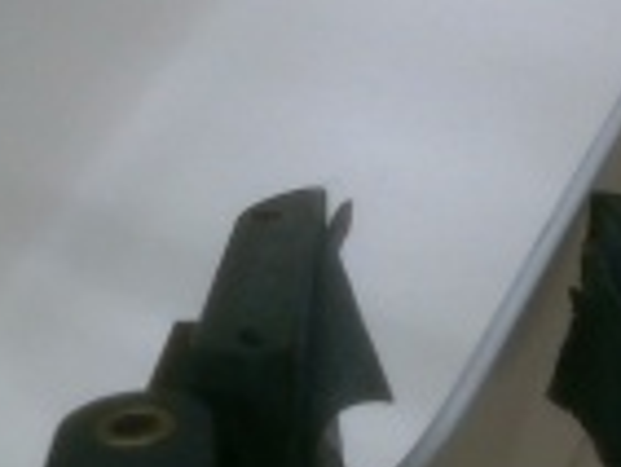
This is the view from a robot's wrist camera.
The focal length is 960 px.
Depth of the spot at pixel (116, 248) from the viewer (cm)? Close to 27.5 cm.
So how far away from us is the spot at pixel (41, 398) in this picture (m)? Maybe 0.256 m.
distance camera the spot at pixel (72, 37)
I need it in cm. Its depth is about 28.5 cm.
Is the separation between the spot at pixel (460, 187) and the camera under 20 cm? No.
